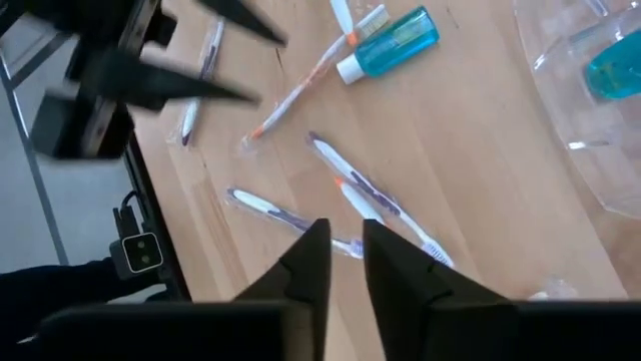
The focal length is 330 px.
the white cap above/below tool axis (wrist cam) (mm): up: 43
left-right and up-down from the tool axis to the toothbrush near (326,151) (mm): left: 4, down: 34
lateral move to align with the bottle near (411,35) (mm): right: 67
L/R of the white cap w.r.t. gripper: right
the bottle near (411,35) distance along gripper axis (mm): 206
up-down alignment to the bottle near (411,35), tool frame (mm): up: 73
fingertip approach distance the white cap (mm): 223
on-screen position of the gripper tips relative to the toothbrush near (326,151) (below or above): below
